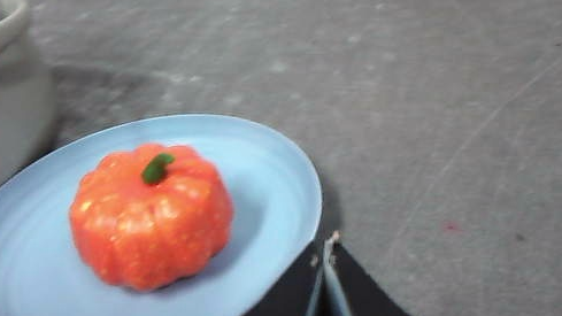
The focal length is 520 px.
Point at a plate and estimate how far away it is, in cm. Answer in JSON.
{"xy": [17, 283], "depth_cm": 28.2}
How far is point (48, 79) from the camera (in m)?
0.361
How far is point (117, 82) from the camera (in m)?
0.471
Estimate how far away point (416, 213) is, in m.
0.312
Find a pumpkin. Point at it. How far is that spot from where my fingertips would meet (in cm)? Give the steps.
Where the fingertips would meet: pixel (323, 254), depth ≈ 13.4 cm
Pumpkin: pixel (151, 216), depth ≈ 24.5 cm
Ahead = object depth - fingertip depth = 24.5 - 13.4 = 11.1 cm
Right of the fingertips ≈ -8.2 cm
Down from the fingertips ≈ 0.3 cm
Distance = √(ahead² + right² + down²) = √(11.1² + (-8.2)² + 0.3²) = 13.8 cm
